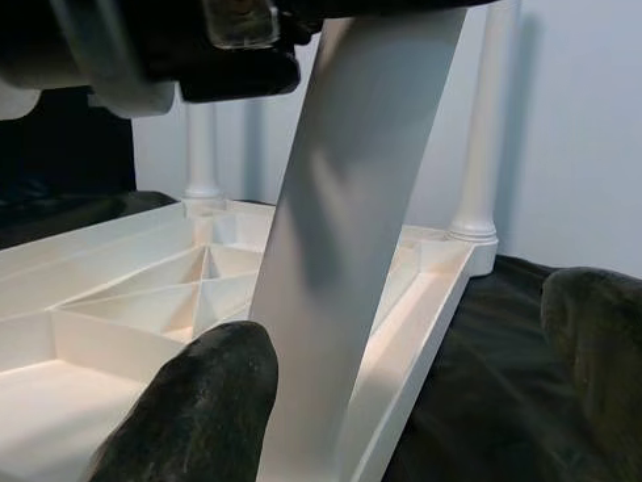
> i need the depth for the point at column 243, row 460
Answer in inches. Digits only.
2.8
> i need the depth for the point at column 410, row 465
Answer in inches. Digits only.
9.0
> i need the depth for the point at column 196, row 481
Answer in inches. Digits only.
2.5
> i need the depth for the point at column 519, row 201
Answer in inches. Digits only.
25.9
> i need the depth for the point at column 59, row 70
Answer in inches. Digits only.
5.2
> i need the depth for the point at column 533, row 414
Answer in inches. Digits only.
10.7
